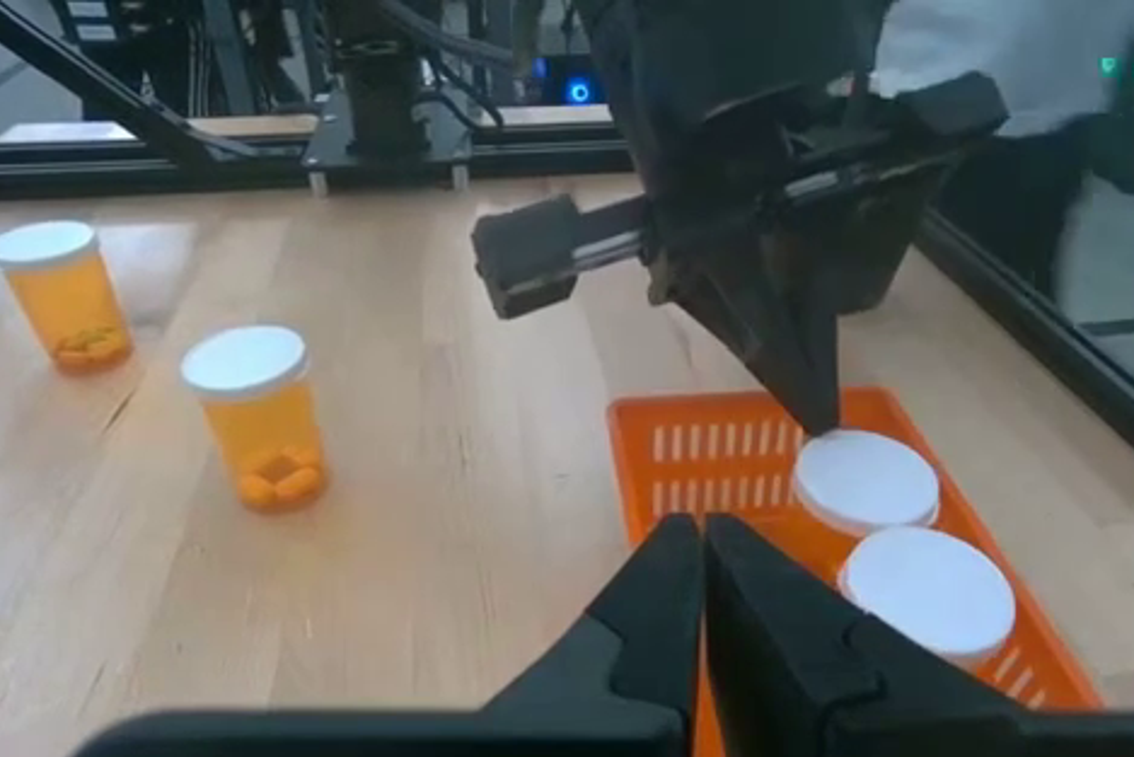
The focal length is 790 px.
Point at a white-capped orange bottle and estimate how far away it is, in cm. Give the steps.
Position in the image: (245, 366)
Endpoints: (238, 330), (269, 511)
Apparent size = sqrt((269 - 238)**2 + (511 - 330)**2) = 184 px
Physical size ~ 7.5 cm
Distance from the camera = focal length * physical size / apparent size = 790 * 7.5 / 184 = 32.2 cm
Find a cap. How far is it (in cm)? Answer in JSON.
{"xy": [35, 245], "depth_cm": 36.6}
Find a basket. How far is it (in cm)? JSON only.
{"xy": [707, 446], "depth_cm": 30.8}
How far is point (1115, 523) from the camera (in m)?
0.33
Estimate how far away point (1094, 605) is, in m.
0.30
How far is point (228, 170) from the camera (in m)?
0.58
